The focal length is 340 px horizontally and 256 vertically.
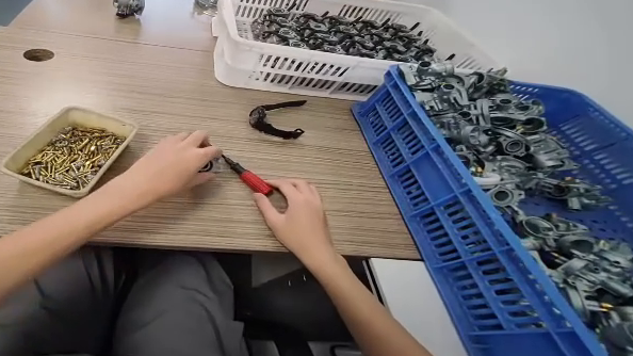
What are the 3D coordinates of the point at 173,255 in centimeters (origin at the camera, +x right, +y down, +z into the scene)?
(-26.5, 19.9, 62.4)

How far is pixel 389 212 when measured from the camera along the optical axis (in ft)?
2.15

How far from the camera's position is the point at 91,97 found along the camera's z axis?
94.4cm

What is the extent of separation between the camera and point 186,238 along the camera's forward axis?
0.47 m

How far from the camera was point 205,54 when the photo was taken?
3.194 feet

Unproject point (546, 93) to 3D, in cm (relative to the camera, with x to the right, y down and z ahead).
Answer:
(51.7, -27.8, 102.5)

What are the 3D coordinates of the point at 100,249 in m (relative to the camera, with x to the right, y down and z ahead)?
(-0.387, 0.186, 0.563)

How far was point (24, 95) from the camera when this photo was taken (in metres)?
0.89

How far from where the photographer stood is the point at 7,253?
16.9cm

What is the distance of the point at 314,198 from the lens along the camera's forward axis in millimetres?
504

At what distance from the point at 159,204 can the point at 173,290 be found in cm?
22.6

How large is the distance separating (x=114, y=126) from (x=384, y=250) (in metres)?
0.49

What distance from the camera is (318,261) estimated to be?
46.0 centimetres

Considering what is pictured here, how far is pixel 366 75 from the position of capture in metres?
0.78
